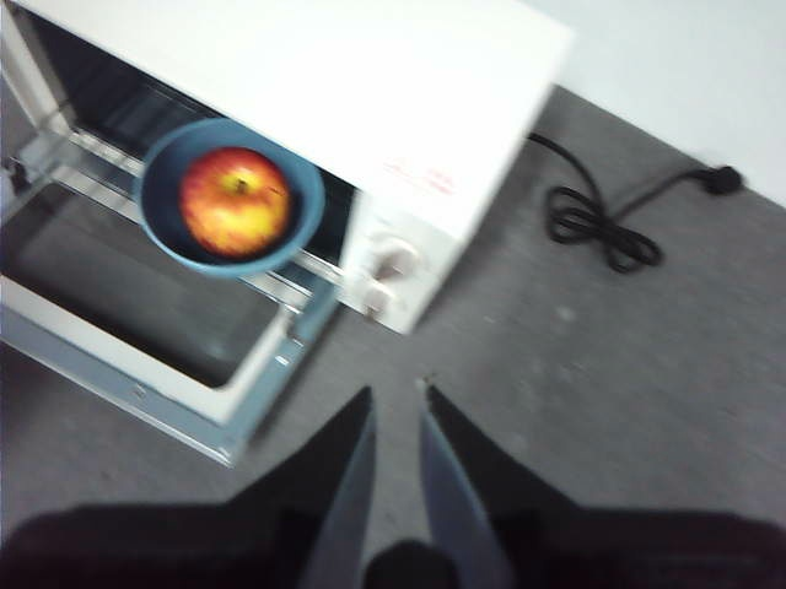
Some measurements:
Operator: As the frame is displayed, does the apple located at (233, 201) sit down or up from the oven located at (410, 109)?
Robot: down
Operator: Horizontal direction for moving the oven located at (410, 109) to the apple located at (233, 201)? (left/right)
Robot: left
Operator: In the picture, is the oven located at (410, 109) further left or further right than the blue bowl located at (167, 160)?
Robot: right
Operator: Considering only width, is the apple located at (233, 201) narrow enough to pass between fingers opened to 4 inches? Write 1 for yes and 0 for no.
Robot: 1
